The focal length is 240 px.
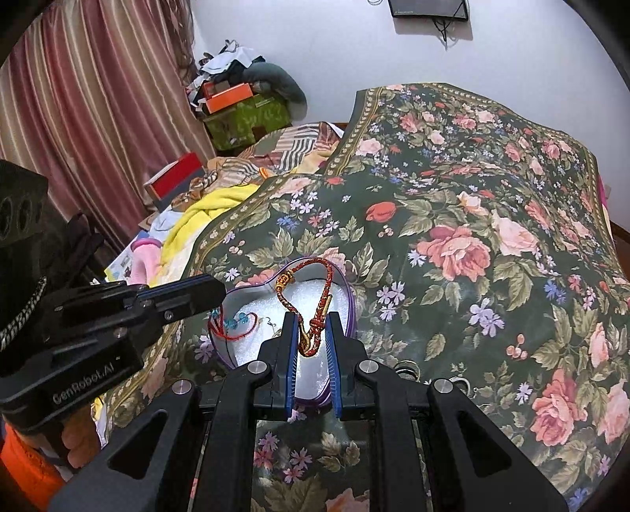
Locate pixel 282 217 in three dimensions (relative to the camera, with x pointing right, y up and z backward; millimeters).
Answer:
(-27, 47, -262)

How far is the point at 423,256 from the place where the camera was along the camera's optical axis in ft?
0.551

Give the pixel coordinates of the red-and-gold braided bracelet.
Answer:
[315, 288]

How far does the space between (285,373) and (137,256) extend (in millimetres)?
626

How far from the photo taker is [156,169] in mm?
1374

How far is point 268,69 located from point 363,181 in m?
1.414

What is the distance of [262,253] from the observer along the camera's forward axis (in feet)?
0.764

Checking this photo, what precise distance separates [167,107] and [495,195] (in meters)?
1.839

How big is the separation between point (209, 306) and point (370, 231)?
14.6 cm

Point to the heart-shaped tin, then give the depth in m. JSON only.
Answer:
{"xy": [351, 311], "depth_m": 0.145}

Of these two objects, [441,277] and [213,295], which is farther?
[441,277]

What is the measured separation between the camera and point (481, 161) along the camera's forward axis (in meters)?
0.358

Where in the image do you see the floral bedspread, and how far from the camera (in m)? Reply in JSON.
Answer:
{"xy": [473, 197], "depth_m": 0.198}

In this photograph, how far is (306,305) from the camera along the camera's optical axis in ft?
0.536

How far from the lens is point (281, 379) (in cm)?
7.3

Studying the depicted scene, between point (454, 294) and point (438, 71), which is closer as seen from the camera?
point (454, 294)

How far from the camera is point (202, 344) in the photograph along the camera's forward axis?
0.179 meters

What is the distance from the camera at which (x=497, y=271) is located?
0.468ft

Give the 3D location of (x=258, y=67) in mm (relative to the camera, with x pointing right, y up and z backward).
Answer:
(-296, 1172, -1108)
